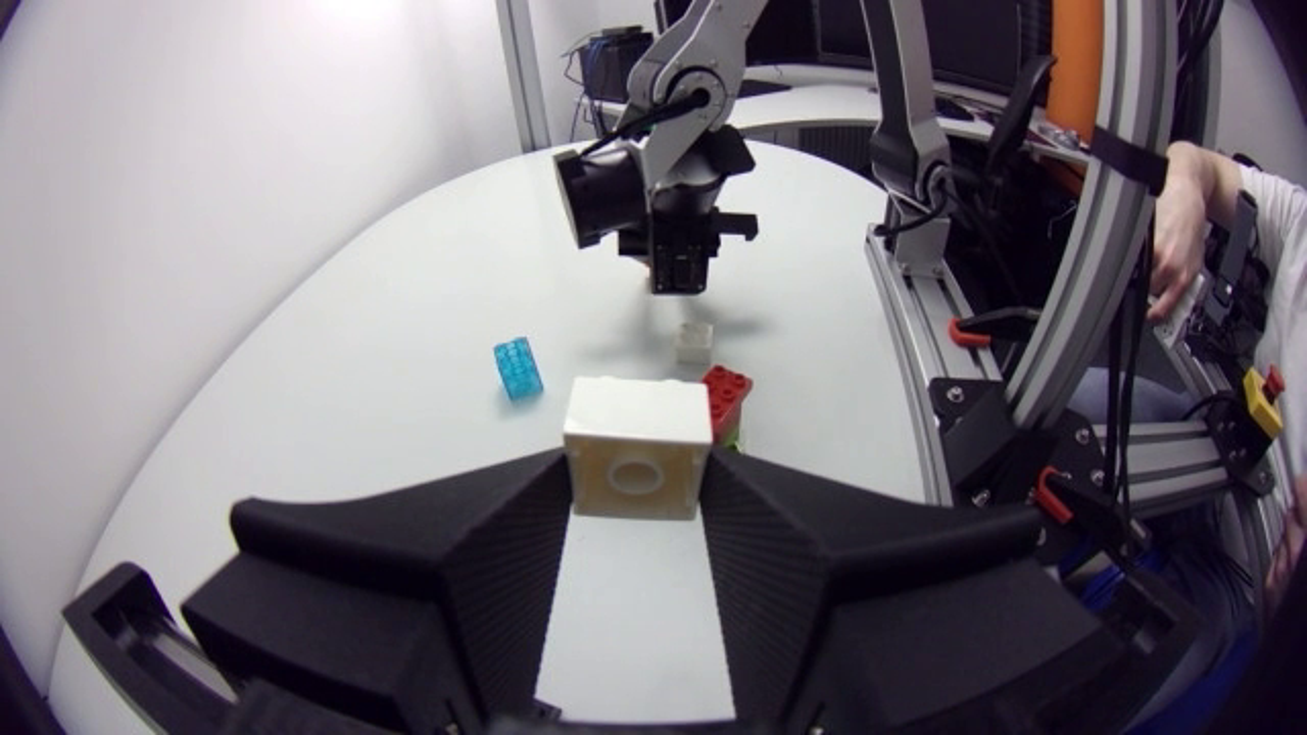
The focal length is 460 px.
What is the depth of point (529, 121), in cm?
99.9
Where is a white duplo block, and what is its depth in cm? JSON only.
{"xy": [638, 427], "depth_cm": 9.6}
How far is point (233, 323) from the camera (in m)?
0.54
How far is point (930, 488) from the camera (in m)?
0.26
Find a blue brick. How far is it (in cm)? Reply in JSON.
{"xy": [515, 360], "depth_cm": 37.9}
